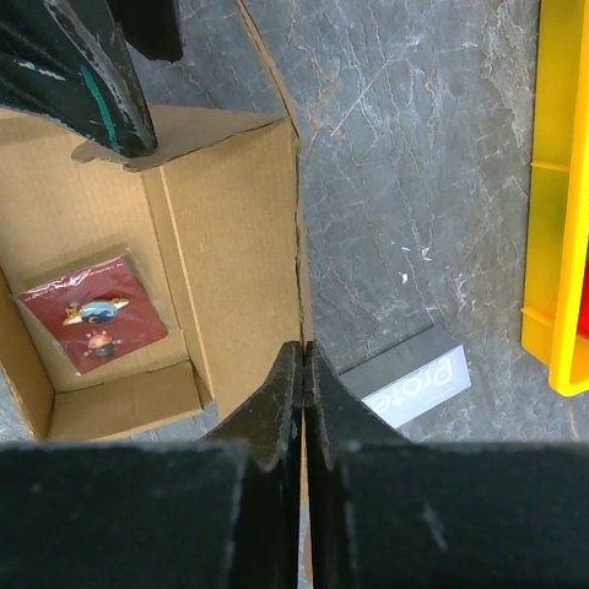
The box located at (574, 85) sits on which side of the fingers, left or right?
=> Right
From the wrist camera, does the small red packet located at (97, 309) show up left or right of the gripper?
=> Left
How far past the fingertips, in the pointing direction, is the box located at (574, 85) in cm?
=> 21 centimeters
how far in front of the tool tip is the small red packet located at (97, 309), along the approach
Use cm.
=> 9 centimeters
